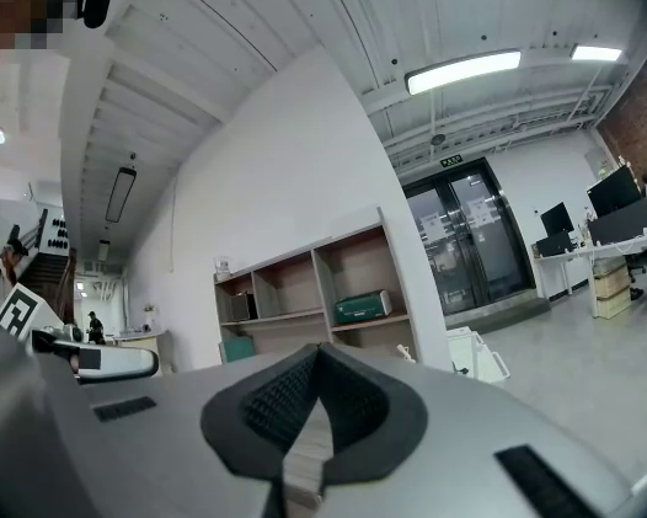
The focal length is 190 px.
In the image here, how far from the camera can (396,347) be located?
0.590m

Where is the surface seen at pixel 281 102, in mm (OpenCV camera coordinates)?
(-277, -1047, 1001)

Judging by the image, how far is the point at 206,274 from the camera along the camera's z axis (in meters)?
1.161

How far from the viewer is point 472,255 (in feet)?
8.031

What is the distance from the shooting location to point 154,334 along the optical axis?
1.182m

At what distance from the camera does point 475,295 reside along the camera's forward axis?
2.374 metres

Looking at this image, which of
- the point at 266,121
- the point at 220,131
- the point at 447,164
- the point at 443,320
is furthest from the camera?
the point at 447,164

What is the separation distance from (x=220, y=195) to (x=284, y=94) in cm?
84.0

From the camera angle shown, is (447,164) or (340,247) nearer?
(340,247)

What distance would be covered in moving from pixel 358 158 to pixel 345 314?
0.619m

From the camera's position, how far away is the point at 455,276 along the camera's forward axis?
2541mm

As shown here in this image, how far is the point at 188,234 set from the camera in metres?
1.361

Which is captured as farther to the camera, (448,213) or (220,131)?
(448,213)

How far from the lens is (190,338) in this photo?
4.076ft

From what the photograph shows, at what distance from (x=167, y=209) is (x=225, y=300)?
1.763 m

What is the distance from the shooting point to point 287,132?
92.8 centimetres

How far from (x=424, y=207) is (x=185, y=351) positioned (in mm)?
3686

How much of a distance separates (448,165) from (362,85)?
162.2 cm

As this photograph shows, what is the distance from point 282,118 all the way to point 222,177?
0.611 m

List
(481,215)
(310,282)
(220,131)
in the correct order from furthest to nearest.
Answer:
(481,215) → (220,131) → (310,282)

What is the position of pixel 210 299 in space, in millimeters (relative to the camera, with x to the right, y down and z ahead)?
(-746, 275, 1106)

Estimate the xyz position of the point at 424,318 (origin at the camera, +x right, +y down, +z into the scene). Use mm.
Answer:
(329, 192, 551)

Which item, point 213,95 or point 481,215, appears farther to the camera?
point 481,215
